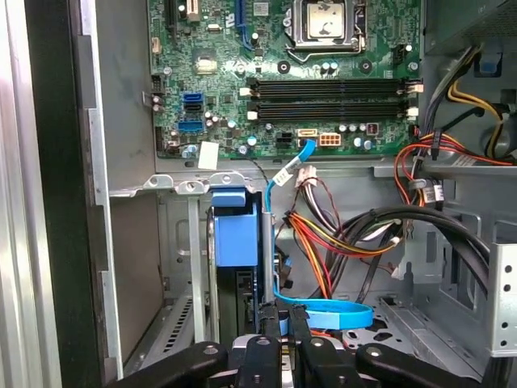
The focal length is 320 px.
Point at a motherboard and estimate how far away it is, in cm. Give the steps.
Pixel: (255, 77)
Edge pixels: (152, 79), (418, 79)
Size in pixels = 418 - 152 = 266 px
True size ≈ 24.1 cm
Distance from the camera = focal length · true size / size in pixels = 320 · 24.1 / 266 = 29.0 cm
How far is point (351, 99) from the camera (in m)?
0.29
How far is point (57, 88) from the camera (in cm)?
14.0
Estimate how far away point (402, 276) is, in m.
0.27
